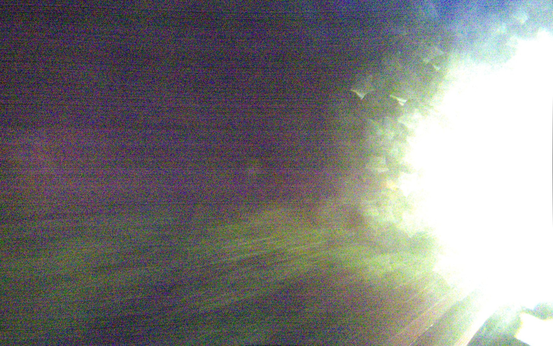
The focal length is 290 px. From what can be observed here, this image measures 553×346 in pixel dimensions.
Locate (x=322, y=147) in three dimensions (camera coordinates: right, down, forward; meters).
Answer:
(1.34, -0.58, 7.65)

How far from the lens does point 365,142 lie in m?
9.29

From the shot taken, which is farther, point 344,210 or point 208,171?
point 344,210

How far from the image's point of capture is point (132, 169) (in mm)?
3976

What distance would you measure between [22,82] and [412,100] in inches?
565

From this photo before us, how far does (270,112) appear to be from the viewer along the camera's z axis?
780 centimetres

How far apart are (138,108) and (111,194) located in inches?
83.8

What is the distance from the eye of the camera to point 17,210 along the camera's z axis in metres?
2.86

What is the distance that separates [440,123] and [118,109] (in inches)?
558

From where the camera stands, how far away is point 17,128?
3.51 metres

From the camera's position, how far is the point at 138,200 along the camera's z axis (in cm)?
370

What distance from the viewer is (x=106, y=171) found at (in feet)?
12.0

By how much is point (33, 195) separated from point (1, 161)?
18.4 inches

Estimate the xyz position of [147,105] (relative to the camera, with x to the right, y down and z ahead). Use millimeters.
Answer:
(-2328, -1143, 5324)

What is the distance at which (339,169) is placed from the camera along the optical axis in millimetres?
6998

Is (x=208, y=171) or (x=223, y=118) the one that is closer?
(x=208, y=171)

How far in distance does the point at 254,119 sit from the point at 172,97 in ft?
7.27

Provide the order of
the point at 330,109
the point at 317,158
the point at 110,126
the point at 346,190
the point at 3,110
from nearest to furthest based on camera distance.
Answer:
the point at 3,110
the point at 110,126
the point at 346,190
the point at 317,158
the point at 330,109

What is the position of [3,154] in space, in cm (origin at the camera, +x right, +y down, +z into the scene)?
(-290, -15, 307)

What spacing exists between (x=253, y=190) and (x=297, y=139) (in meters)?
3.00

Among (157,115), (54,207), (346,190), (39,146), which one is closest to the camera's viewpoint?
(54,207)

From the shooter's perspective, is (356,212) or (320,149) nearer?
(356,212)

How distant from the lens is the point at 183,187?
14.3ft
